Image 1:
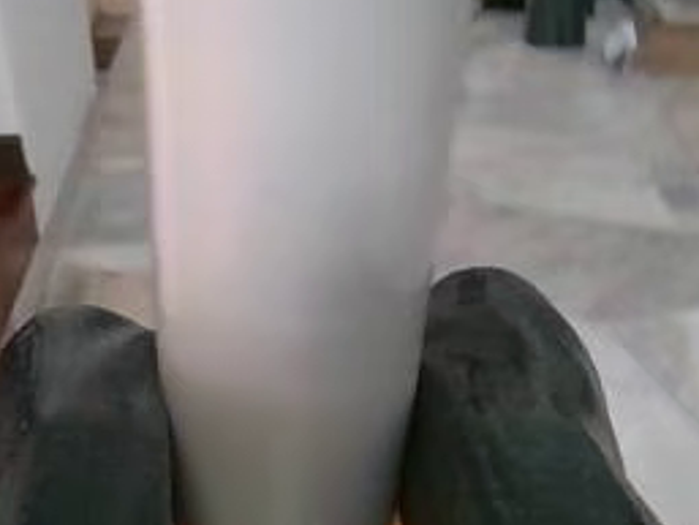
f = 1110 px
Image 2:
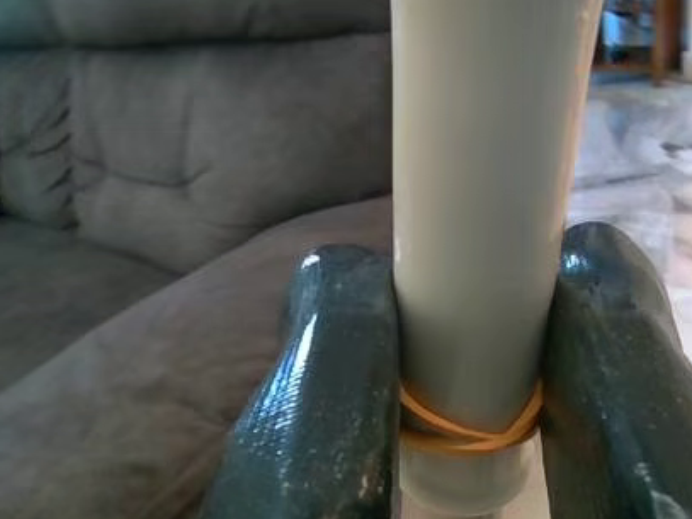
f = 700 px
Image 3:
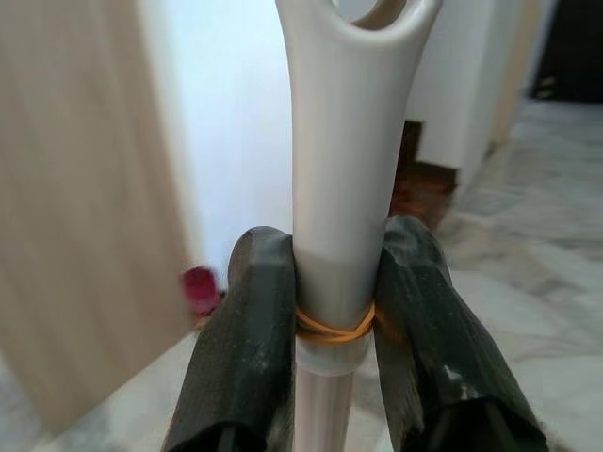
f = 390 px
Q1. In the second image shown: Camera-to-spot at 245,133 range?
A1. 825 mm.

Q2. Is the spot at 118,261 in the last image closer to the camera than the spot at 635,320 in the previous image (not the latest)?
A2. Nope.

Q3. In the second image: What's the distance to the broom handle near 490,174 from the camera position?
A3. 70 mm.

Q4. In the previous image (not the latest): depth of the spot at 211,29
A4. 848 mm.

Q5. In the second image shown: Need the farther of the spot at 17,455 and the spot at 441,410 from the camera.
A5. The spot at 17,455.

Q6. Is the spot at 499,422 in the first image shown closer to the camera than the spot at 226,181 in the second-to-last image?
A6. Yep.

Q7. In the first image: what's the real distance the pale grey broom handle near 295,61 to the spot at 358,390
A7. 25 mm.

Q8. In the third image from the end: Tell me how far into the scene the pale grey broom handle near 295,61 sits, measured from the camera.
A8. 64 mm.

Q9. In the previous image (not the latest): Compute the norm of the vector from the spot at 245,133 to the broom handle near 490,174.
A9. 778 mm.

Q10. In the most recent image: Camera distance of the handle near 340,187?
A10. 71 mm.

